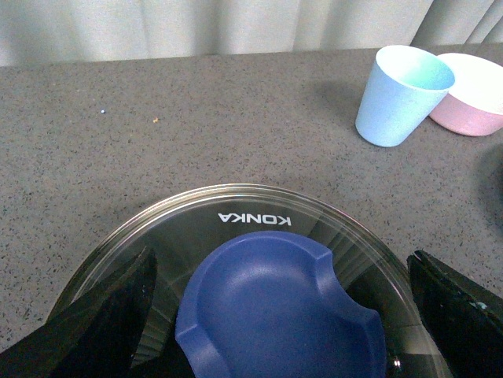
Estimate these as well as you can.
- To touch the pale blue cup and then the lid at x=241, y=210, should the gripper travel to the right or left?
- left
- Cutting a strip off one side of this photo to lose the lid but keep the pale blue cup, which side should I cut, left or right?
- left
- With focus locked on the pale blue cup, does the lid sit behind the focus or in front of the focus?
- in front of the focus
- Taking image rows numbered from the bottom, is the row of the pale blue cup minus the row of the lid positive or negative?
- positive
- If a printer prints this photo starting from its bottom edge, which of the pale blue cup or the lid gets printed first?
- the lid
